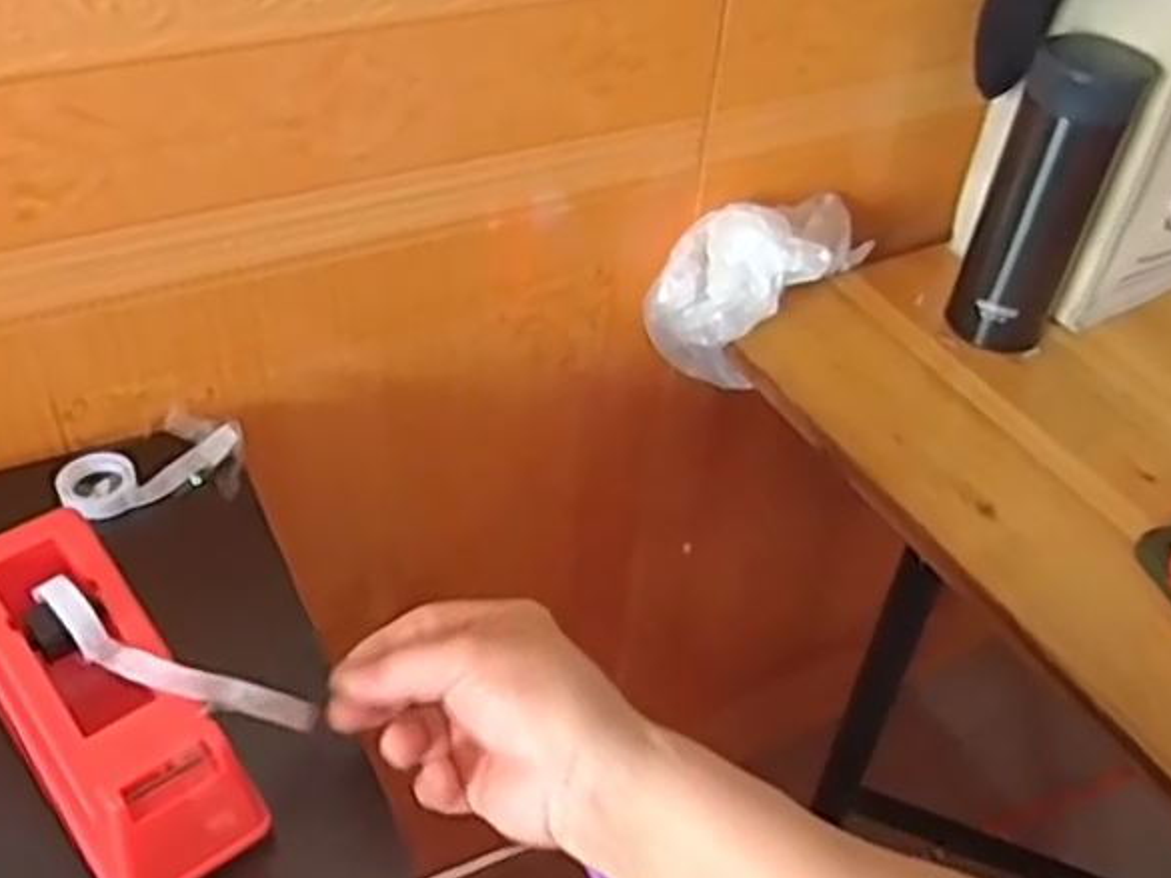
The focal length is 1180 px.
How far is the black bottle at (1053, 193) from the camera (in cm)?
73.4
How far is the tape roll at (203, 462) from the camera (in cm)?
59.8
